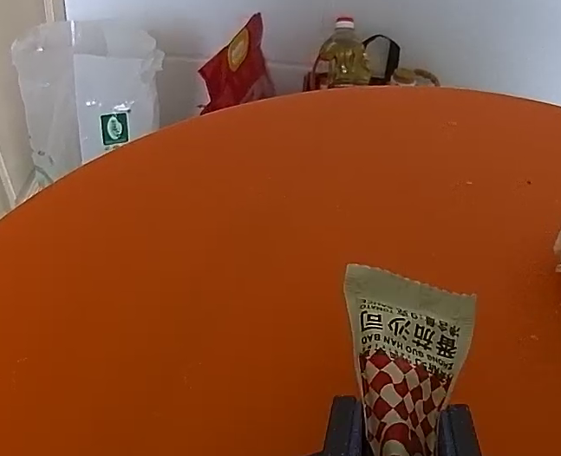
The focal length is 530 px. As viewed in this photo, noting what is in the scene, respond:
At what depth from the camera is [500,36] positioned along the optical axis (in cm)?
74.7

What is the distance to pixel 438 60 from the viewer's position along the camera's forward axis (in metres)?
0.82

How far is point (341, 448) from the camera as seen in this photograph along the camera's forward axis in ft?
0.29

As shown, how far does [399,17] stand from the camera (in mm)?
795

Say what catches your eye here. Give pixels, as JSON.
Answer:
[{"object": "checked sachet", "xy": [407, 370]}, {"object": "round orange table", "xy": [67, 370]}]
